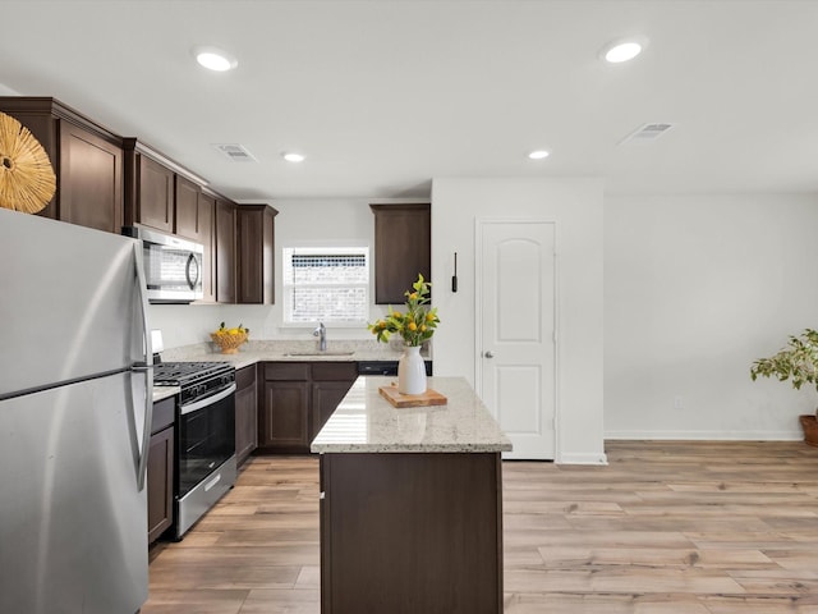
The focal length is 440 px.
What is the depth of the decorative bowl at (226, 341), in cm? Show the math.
Edge pixels: (209, 337), (248, 337)
Physical size ≈ 37.3 cm
Size in the image = 248 − 209 = 39 px
Distance = focal length × physical size ÷ size in the image = 440 × 37.3 ÷ 39 = 420.8 cm
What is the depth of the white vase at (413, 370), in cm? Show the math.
Edge pixels: (413, 346), (413, 395)
Physical size ≈ 24.3 cm
Size in the image = 395 − 346 = 49 px
Distance = focal length × physical size ÷ size in the image = 440 × 24.3 ÷ 49 = 218.2 cm
